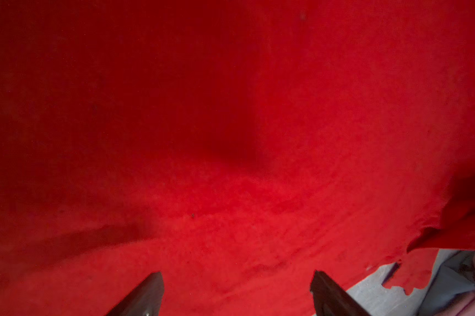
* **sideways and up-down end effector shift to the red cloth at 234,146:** Left by 0.2 centimetres / up by 5.1 centimetres.
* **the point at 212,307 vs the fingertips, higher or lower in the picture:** Lower.
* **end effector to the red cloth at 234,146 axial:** 4.6 centimetres.
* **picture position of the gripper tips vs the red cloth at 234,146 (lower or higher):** Lower.
